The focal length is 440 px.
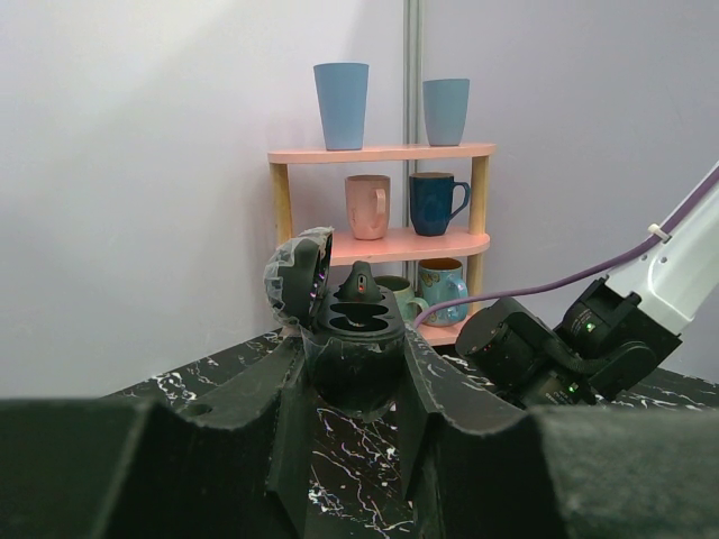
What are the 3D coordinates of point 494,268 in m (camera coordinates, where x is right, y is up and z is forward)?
(0.298, 0.011, 0.977)

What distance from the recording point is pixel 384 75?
0.976m

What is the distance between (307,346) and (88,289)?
26.15 inches

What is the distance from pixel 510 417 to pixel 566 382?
1.187 feet

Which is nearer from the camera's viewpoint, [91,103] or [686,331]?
[91,103]

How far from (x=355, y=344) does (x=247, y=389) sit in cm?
3.1

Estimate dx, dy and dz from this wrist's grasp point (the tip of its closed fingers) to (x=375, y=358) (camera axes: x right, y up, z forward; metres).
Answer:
(0.006, -0.002, -0.041)

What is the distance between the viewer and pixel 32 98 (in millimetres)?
551

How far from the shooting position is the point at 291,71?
0.805 m

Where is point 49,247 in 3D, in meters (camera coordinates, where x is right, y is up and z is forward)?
(-0.432, 0.036, 0.602)

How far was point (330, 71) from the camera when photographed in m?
0.658

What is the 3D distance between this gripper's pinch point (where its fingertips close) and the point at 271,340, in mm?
746

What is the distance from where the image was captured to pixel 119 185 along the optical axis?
0.646 meters

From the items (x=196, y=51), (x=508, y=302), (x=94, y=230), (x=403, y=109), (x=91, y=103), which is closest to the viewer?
(x=508, y=302)

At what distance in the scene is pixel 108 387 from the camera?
0.701 m

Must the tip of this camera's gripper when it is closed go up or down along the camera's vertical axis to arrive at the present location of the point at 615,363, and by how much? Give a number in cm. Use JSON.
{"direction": "down", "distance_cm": 5.6}

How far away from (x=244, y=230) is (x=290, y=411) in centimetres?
76.9

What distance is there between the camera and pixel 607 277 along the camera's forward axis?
40.7 cm

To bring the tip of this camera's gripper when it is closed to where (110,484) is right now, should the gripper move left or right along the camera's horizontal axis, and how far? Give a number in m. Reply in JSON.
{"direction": "left", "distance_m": 0.016}

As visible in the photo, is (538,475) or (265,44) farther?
(265,44)

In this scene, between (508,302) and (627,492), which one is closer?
(627,492)

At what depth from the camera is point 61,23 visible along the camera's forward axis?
0.555 meters

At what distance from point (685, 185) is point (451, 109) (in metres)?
0.394

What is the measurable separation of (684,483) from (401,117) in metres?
1.087

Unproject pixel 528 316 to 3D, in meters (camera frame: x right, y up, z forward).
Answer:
(0.144, -0.037, 0.377)

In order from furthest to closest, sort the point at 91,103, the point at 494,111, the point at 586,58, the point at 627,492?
the point at 494,111
the point at 586,58
the point at 91,103
the point at 627,492

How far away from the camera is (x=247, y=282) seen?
2.772 feet
